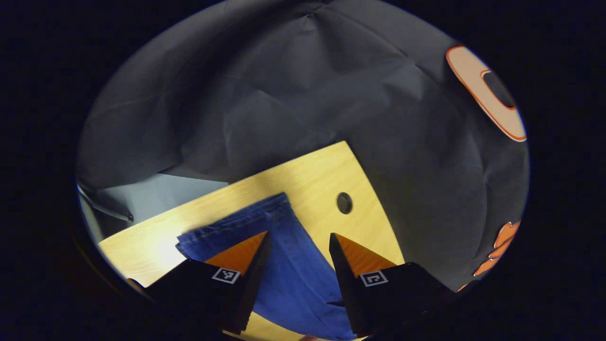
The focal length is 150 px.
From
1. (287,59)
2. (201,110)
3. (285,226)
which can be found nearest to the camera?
(285,226)

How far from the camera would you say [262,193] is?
0.854 feet

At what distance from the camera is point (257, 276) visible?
89 millimetres

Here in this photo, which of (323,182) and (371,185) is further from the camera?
(371,185)

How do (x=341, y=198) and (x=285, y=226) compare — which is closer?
(x=285, y=226)

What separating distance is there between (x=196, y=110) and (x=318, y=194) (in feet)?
1.798

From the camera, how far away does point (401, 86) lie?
24.6 centimetres

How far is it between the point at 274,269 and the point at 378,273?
0.692 feet

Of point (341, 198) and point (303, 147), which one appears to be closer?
point (341, 198)

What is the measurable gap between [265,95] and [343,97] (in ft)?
0.846

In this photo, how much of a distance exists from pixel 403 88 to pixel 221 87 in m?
0.540

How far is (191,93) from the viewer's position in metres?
0.316

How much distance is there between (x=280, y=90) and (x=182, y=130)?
45.6cm

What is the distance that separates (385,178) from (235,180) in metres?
0.796

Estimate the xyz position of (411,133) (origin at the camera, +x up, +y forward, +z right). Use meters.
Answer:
(0.115, 0.292, 0.269)

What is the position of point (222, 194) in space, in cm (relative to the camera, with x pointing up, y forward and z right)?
(-3.8, 22.0, -13.0)

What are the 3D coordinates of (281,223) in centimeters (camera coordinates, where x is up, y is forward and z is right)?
(-9.9, 25.2, -3.8)

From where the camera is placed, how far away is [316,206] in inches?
12.51

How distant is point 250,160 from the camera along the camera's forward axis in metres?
0.677

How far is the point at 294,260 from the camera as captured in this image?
0.237 m

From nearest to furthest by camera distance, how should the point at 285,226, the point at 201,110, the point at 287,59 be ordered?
the point at 285,226, the point at 287,59, the point at 201,110

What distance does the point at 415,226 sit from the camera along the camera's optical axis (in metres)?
0.376

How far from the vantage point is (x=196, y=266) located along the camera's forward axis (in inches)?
2.41
